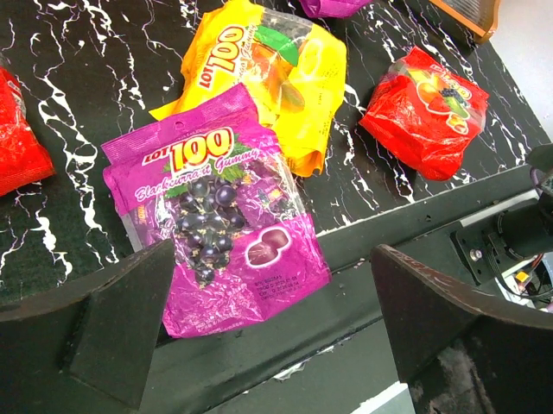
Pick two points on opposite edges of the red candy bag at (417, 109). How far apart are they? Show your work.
True size ≈ 12.9 cm
Edge pixels: (378, 84), (468, 142)
Size in the image = sqrt((468 - 378)^2 + (142 - 84)^2) = 107 px
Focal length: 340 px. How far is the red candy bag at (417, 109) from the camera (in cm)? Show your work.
Distance = focal length * true size / size in the image = 340 * 12.9 / 107 = 41.0 cm
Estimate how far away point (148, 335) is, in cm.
11.3
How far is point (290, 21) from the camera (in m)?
0.311
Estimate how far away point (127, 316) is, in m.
0.092
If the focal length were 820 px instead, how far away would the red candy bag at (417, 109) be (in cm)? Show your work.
Distance = focal length * true size / size in the image = 820 * 12.9 / 107 = 98.9 cm
